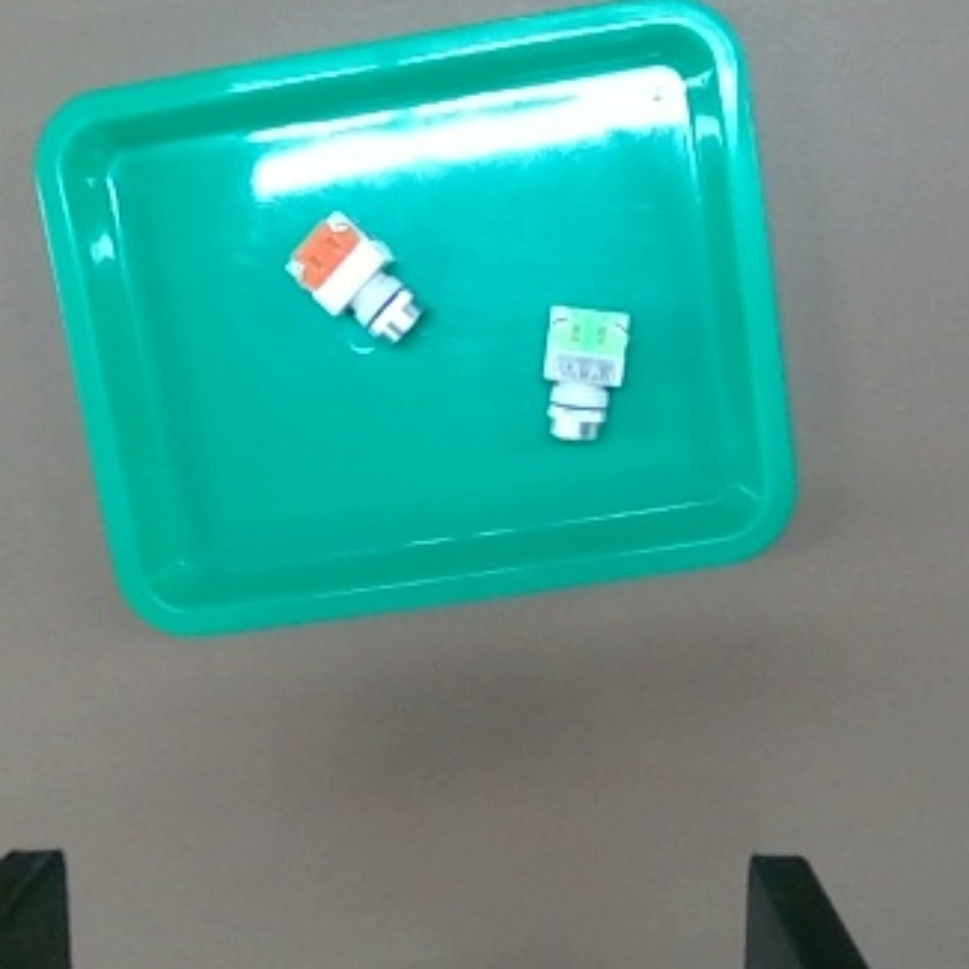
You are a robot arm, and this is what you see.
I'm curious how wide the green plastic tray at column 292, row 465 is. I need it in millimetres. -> About 327 millimetres
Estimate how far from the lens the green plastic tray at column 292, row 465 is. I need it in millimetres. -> About 577 millimetres
